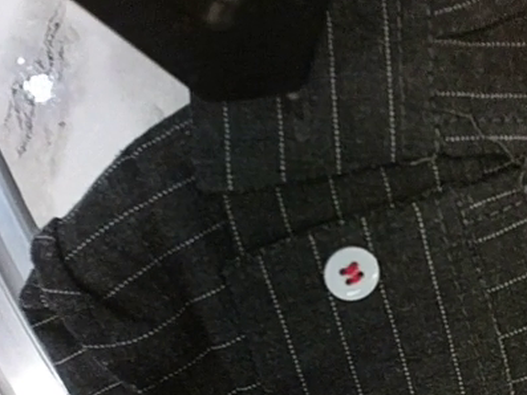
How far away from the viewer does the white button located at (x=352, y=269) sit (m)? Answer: Depth: 0.093 m.
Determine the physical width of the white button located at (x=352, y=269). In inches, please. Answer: 0.4 in, roughly.
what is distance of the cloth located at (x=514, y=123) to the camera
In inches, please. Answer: It's about 3.5 in away.
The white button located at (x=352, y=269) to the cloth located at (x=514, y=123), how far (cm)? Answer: 4.6 cm
